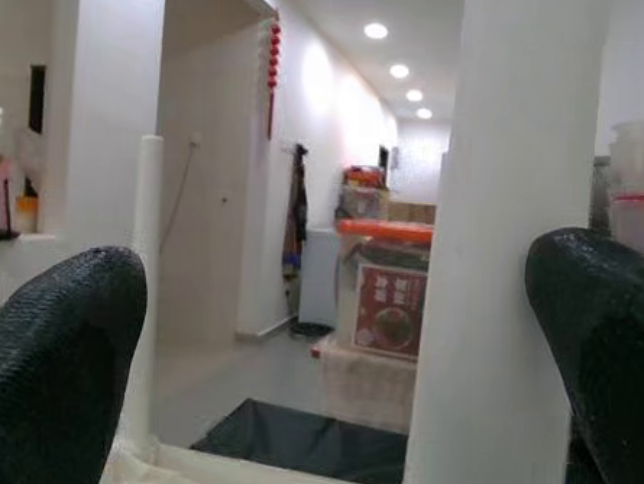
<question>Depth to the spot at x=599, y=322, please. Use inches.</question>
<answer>3.1 inches from the camera.</answer>
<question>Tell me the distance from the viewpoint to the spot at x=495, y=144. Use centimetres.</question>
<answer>Looks like 10.6 centimetres.</answer>
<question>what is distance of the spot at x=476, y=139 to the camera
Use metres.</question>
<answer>Its depth is about 0.108 metres.</answer>
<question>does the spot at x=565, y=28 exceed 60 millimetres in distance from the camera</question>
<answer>Yep.</answer>
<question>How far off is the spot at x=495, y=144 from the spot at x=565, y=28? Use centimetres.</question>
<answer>My estimate is 2.3 centimetres.</answer>
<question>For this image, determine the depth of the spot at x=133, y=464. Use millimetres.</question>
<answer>Somewhere near 679 millimetres.</answer>
